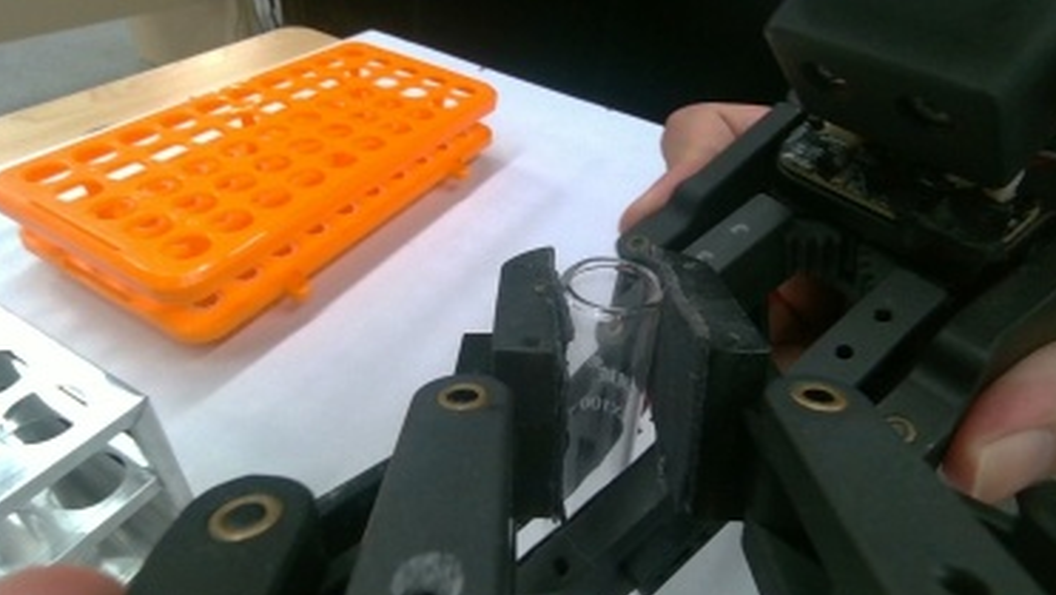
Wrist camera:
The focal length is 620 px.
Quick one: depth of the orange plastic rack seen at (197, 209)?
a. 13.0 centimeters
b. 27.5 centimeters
b.
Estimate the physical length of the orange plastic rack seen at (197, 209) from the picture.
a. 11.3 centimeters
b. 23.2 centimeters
b.
